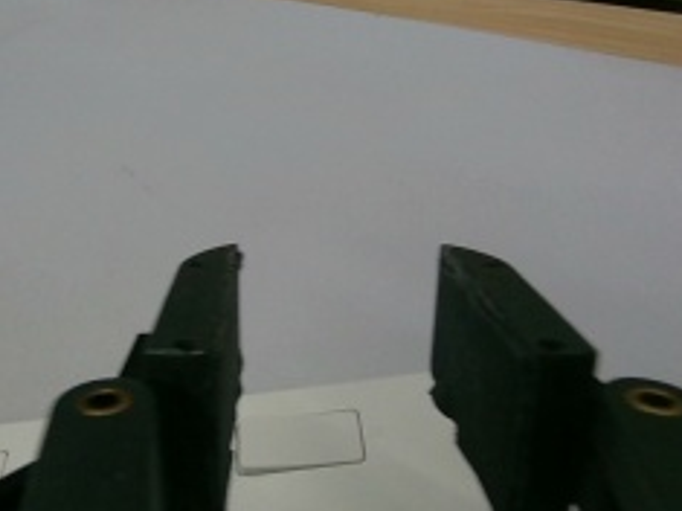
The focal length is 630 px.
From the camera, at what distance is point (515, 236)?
225mm

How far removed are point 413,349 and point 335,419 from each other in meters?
0.050

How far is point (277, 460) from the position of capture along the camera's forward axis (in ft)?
0.472

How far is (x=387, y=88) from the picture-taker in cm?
30.3

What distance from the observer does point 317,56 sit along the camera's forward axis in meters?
0.331

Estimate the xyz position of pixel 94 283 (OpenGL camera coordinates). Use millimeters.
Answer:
(-90, -10, -224)

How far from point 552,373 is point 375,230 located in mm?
163

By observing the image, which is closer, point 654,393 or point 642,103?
point 654,393

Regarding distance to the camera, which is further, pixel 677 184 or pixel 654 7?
pixel 654 7

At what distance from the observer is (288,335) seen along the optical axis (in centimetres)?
20.0

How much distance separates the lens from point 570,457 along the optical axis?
0.075 metres

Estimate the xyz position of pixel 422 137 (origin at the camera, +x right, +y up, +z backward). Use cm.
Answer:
(3.4, 5.0, -27.2)

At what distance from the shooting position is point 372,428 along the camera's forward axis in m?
0.149

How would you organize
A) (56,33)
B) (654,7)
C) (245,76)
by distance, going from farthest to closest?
1. (654,7)
2. (56,33)
3. (245,76)

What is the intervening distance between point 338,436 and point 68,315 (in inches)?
4.61

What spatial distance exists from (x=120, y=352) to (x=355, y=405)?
8.8 cm

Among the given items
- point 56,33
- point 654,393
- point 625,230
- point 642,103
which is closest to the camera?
point 654,393

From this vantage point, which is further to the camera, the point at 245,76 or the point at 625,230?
the point at 245,76

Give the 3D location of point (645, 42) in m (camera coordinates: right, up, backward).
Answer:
(0.161, 0.114, -0.350)

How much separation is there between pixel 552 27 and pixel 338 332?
25.7cm

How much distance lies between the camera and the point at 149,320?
20.9 centimetres

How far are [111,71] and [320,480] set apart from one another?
283mm

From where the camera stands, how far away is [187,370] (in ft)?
0.241
